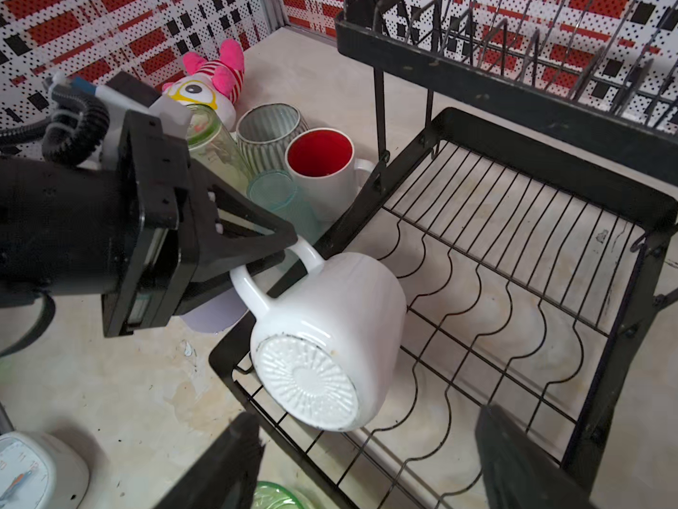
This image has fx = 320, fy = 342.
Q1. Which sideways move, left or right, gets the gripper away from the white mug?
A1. right

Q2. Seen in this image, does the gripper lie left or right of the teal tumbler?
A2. right

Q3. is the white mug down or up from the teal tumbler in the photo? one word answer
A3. down

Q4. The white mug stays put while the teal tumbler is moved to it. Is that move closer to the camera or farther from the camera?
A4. closer

